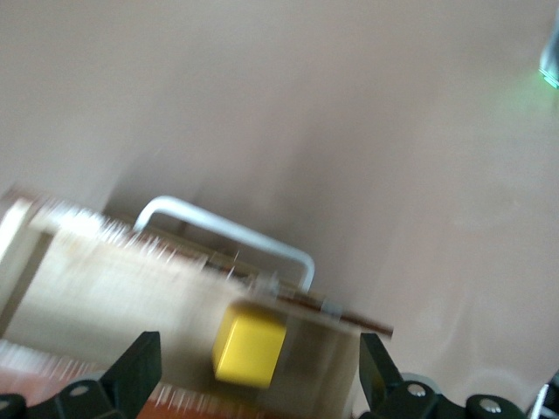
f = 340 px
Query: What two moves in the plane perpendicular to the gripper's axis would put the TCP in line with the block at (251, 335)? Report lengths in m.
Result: 0.017 m to the left, 0.054 m down
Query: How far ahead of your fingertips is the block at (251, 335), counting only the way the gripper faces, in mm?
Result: About 123 mm
